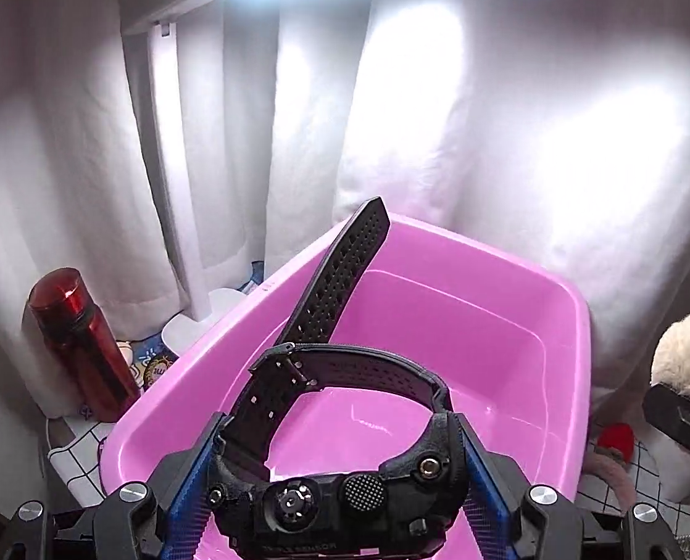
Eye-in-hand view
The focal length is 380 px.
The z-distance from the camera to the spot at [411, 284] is 41.0 centimeters.
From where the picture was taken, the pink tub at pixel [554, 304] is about 32.9 centimeters away.
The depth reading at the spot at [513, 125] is 33.9 centimeters.
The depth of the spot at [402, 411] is 41.5 centimeters.
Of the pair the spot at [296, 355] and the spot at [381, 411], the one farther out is the spot at [381, 411].
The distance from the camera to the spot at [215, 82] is 37.0 centimeters.
